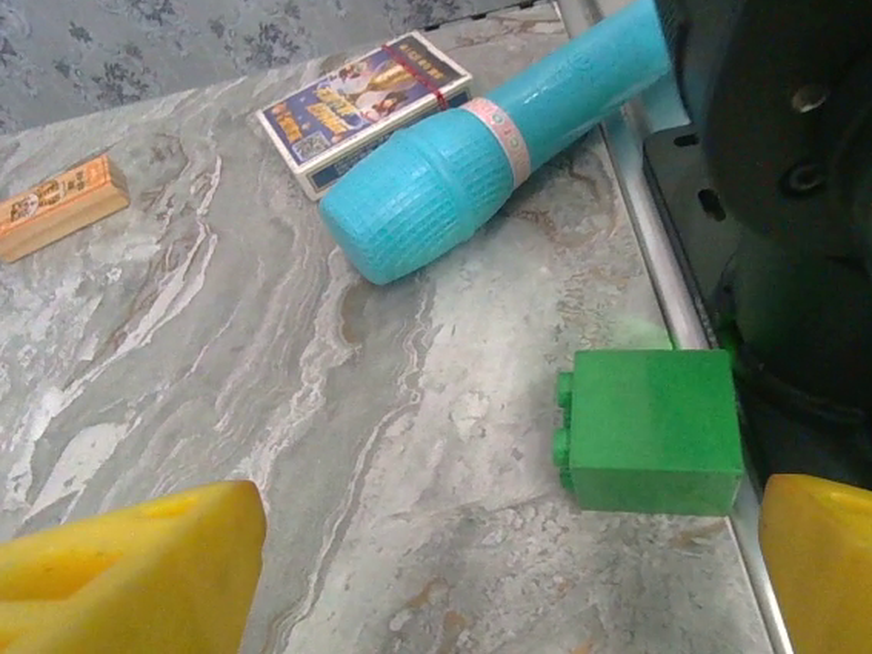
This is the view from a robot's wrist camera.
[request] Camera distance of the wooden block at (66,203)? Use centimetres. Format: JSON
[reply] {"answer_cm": 27.6}
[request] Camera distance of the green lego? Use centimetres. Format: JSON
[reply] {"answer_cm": 14.0}
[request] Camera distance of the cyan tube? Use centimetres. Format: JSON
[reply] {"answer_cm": 19.6}
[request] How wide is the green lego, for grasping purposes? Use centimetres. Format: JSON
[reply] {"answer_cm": 4.2}
